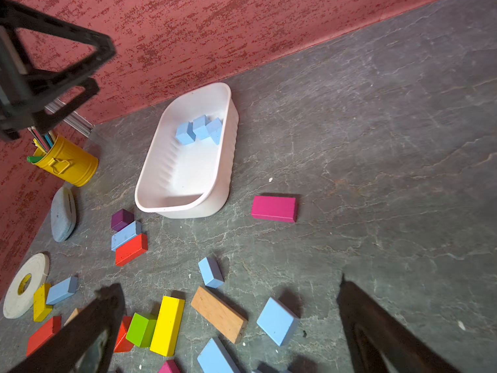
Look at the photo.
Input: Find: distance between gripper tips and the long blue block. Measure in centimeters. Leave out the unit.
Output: 37.7
